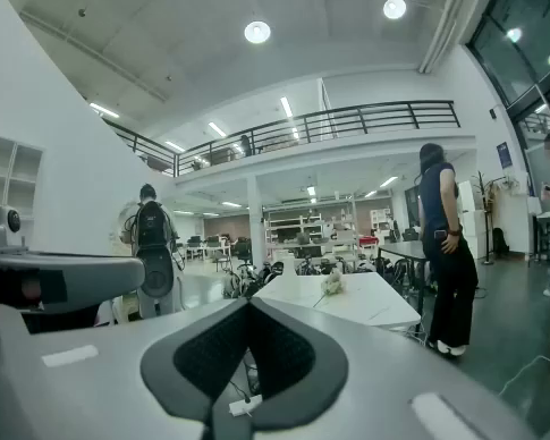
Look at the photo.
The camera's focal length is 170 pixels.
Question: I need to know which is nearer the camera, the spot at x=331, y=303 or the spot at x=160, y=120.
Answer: the spot at x=331, y=303

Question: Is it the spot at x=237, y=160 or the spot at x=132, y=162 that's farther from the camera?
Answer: the spot at x=237, y=160

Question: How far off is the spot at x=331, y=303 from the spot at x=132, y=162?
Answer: 2.81 metres

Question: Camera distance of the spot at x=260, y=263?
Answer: 3.54 metres

